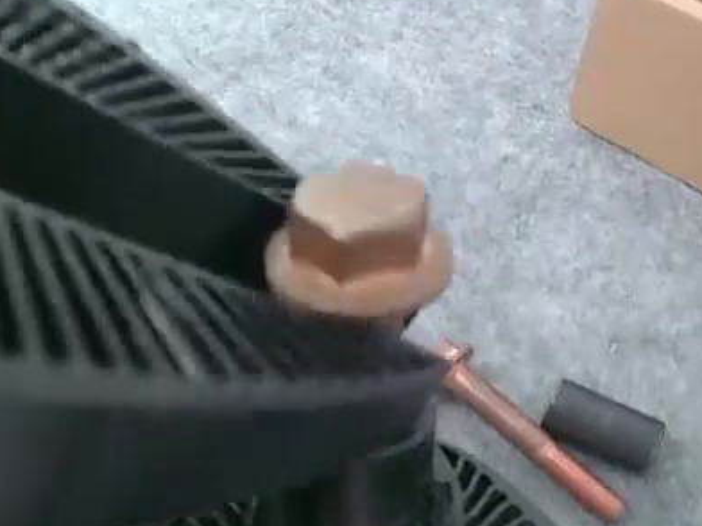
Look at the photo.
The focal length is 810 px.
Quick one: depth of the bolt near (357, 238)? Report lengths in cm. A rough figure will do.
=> 7
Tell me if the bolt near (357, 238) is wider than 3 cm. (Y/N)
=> N.
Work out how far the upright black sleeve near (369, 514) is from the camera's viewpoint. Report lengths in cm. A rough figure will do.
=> 11
